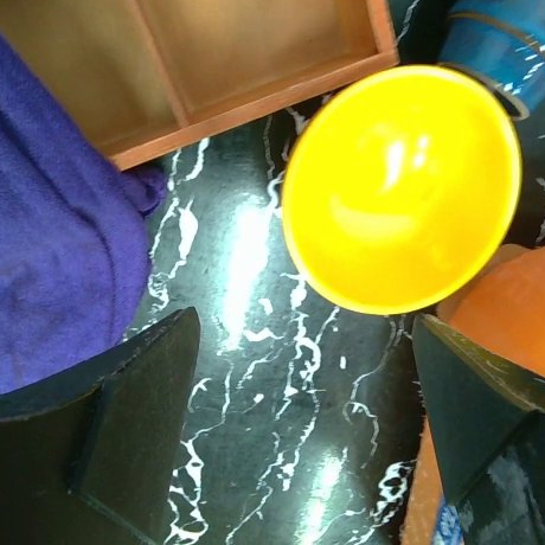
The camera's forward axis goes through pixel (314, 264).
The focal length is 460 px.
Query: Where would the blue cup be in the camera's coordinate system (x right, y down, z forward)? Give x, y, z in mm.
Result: (84, -93, 183)
